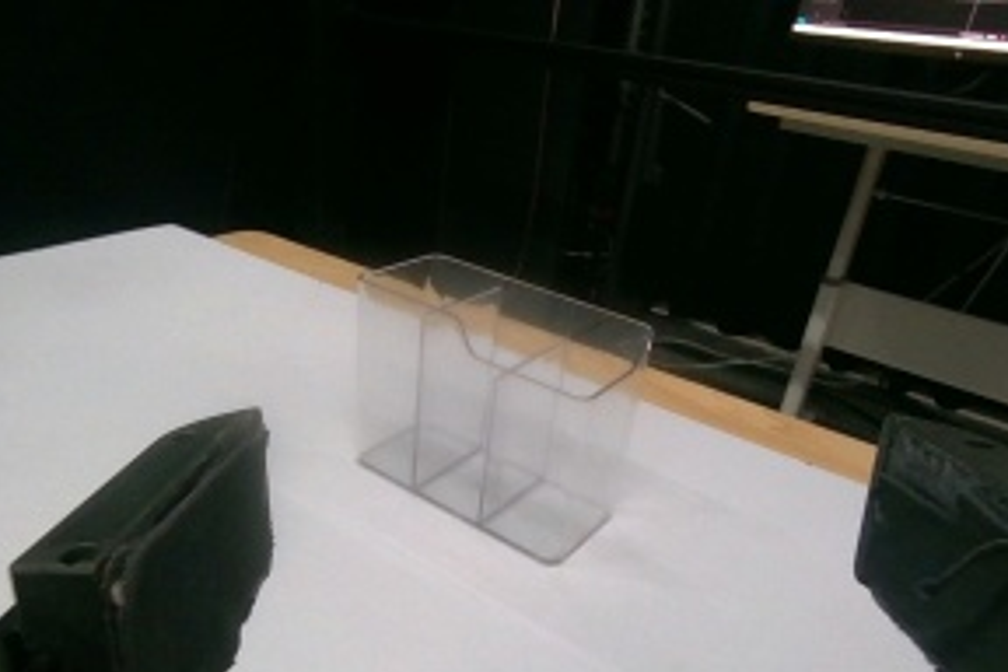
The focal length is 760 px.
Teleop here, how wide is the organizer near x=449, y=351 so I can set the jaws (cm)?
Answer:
13.3cm
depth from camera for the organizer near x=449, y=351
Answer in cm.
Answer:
33.1cm
